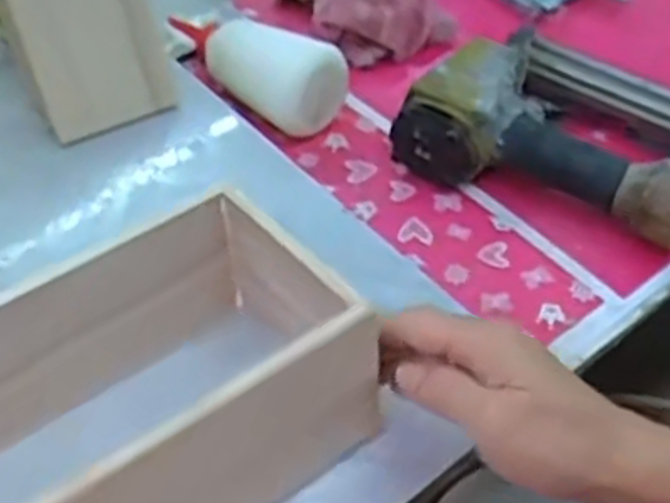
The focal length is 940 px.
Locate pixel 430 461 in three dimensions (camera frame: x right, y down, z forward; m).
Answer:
(0.050, 0.109, 0.490)

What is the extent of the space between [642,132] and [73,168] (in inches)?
14.99

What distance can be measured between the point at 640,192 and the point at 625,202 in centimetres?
1.1

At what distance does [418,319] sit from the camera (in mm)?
443

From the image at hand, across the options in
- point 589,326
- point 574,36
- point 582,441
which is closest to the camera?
point 582,441

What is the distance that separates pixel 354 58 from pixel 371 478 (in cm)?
35.8

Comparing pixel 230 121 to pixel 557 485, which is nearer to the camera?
pixel 557 485

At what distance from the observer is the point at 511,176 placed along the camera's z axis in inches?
24.56

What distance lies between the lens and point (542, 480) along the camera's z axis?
0.40 m

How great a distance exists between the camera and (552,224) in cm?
61.4

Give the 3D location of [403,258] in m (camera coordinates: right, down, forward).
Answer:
(0.042, 0.004, 0.585)

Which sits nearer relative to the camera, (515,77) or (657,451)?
(657,451)

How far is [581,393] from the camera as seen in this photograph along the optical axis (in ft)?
1.31

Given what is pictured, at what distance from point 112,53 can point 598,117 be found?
33.6cm

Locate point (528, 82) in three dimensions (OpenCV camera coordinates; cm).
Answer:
(13.7, -12.0, 67.9)

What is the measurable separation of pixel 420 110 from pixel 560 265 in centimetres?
13.2

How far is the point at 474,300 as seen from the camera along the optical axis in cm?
57.4

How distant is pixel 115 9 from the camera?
62.7cm

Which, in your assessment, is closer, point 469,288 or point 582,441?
point 582,441

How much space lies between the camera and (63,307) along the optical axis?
487mm

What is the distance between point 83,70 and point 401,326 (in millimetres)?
307

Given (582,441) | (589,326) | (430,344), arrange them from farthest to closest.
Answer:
(589,326) → (430,344) → (582,441)

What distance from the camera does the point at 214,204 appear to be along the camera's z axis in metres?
0.50
